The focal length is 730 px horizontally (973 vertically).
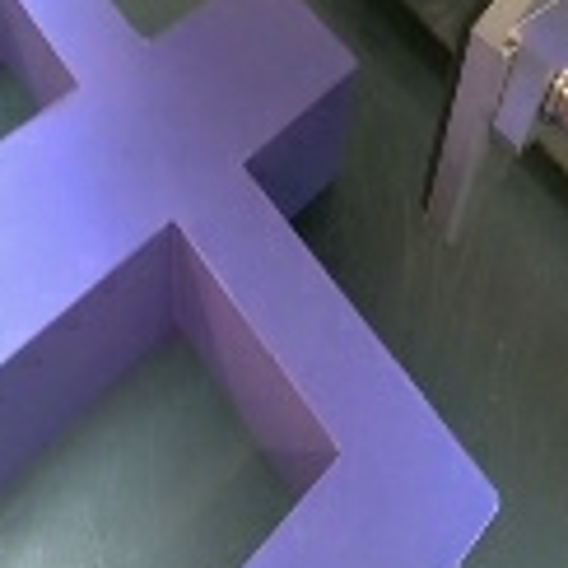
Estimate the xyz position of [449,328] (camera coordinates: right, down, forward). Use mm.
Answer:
(36, 7, 163)

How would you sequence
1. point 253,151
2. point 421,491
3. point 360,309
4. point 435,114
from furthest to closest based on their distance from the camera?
point 435,114 → point 360,309 → point 253,151 → point 421,491

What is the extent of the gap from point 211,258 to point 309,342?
2.1 cm

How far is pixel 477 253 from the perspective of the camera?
17.1cm

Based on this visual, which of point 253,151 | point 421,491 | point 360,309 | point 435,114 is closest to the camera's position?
point 421,491

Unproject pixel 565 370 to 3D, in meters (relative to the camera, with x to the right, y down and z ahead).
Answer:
(0.061, 0.014, 0.162)

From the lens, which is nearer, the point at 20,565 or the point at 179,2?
the point at 20,565

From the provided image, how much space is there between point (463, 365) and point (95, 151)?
84mm

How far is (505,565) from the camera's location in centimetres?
14.3

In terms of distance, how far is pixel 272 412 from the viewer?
0.13 metres

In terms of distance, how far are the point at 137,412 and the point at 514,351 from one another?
81mm

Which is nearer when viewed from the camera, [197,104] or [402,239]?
[197,104]

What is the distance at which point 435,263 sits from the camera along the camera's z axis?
0.555 feet

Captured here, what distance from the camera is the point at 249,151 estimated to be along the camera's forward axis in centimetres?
13.9

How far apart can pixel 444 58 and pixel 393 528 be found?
114 millimetres

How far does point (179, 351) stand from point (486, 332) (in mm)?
67

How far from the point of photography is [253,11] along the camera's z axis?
154mm

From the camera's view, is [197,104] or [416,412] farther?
[197,104]

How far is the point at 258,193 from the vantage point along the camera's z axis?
135mm

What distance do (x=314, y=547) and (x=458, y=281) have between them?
74mm

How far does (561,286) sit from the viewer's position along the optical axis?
17.0cm

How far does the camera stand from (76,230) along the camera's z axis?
0.419 ft

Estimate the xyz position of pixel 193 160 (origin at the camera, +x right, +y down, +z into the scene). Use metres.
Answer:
(-0.017, -0.018, 0.136)
